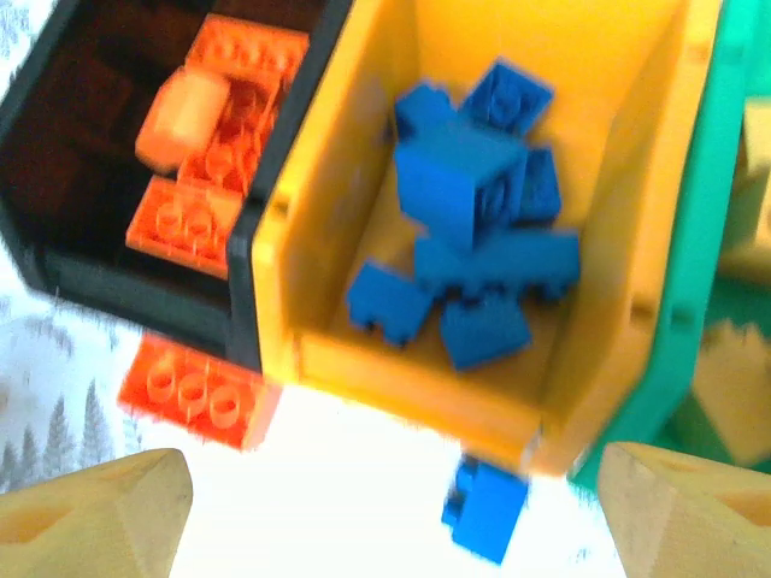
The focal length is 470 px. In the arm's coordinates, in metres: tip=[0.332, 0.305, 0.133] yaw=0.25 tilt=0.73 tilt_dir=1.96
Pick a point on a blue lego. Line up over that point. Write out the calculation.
Blue lego: pixel (488, 496)
Where the gripper would land: (427, 443)
Offset right in the image ≈ 0.023 m
Offset up in the image ≈ -0.018 m
Image right, in the arm's axes = (cos(yaw), sin(yaw)) = (cos(0.25), sin(0.25)) = (0.969, 0.247)
Image up, in the arm's axes = (-sin(yaw), cos(yaw)) = (-0.247, 0.969)
Move = offset right × image right + offset up × image up = 0.023 × (0.969, 0.247) + (-0.018) × (-0.247, 0.969) = (0.027, -0.012) m
Target = tip + move = (0.332, 0.305) + (0.027, -0.012) = (0.359, 0.293) m
Distance to move = √(0.027² + (-0.012)²) = 0.030 m
Already lined up (within 0.02 m)? 0.030 ≥ 0.02, so no
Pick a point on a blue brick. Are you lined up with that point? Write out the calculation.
Blue brick: pixel (510, 101)
Where the gripper would land: (427, 443)
Offset right in the image ≈ 0.046 m
Offset up in the image ≈ 0.146 m
Image right, in the arm's axes = (cos(yaw), sin(yaw)) = (cos(0.25), sin(0.25)) = (0.969, 0.247)
Image up, in the arm's axes = (-sin(yaw), cos(yaw)) = (-0.247, 0.969)
Move = offset right × image right + offset up × image up = 0.046 × (0.969, 0.247) + 0.146 × (-0.247, 0.969) = (0.009, 0.153) m
Target = tip + move = (0.332, 0.305) + (0.009, 0.153) = (0.341, 0.458) m
Distance to move = √(0.009² + 0.153²) = 0.153 m
Lined up (within 0.02 m)? 0.153 ≥ 0.02, so no
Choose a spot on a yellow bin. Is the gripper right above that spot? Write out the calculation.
Yellow bin: pixel (624, 65)
Where the gripper would land: (427, 443)
Offset right in the image ≈ 0.090 m
Offset up in the image ≈ 0.147 m
Image right, in the arm's axes = (cos(yaw), sin(yaw)) = (cos(0.25), sin(0.25)) = (0.969, 0.247)
Image up, in the arm's axes = (-sin(yaw), cos(yaw)) = (-0.247, 0.969)
Move = offset right × image right + offset up × image up = 0.090 × (0.969, 0.247) + 0.147 × (-0.247, 0.969) = (0.051, 0.165) m
Target = tip + move = (0.332, 0.305) + (0.051, 0.165) = (0.383, 0.470) m
Distance to move = √(0.051² + 0.165²) = 0.173 m
Lined up (within 0.02 m)? 0.173 ≥ 0.02, so no
